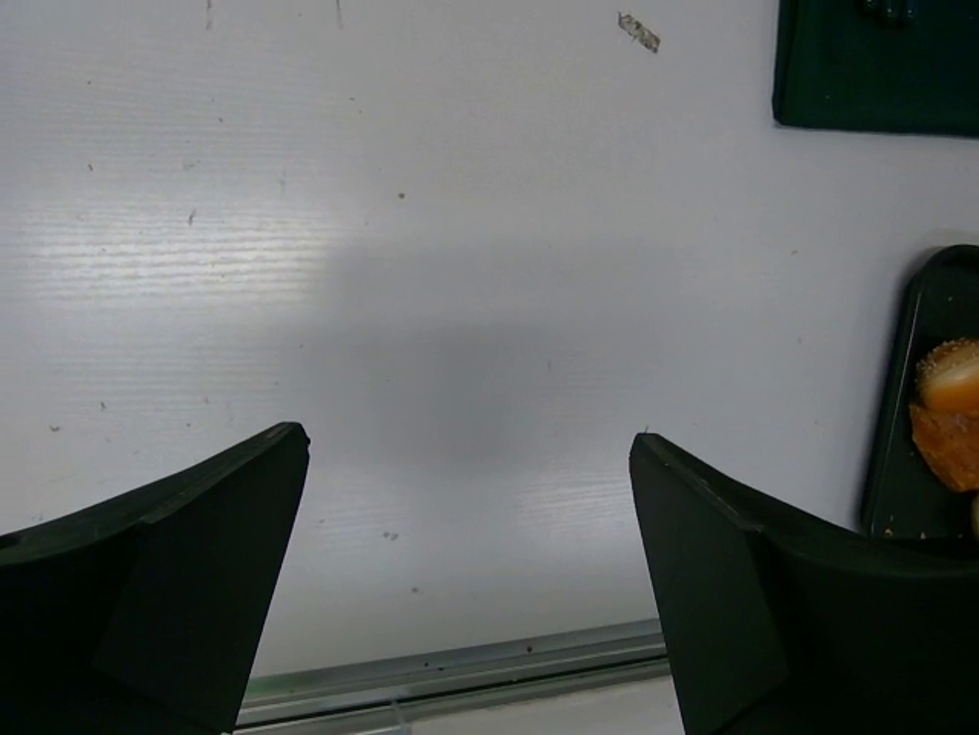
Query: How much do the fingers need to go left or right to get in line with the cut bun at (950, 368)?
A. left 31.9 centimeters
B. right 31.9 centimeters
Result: B
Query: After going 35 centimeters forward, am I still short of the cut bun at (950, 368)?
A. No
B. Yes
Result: A
